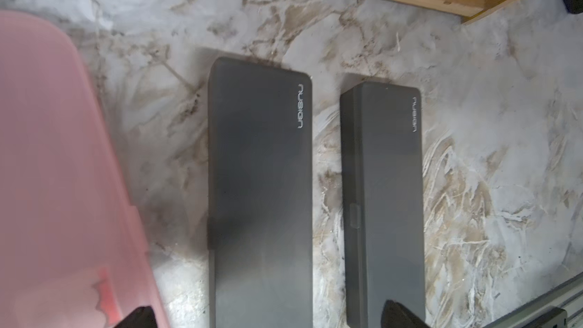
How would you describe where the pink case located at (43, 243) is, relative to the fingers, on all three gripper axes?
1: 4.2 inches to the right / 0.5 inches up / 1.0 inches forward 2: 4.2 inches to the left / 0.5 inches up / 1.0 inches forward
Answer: 2: 4.2 inches to the left / 0.5 inches up / 1.0 inches forward
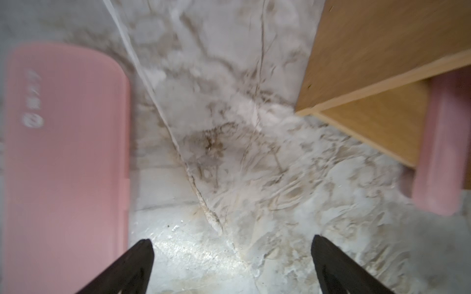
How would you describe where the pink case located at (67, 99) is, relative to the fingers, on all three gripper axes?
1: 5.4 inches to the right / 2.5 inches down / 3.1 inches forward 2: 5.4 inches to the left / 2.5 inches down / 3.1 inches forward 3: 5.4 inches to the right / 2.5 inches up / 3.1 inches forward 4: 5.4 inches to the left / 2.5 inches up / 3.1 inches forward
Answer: 4: 5.4 inches to the left / 2.5 inches up / 3.1 inches forward
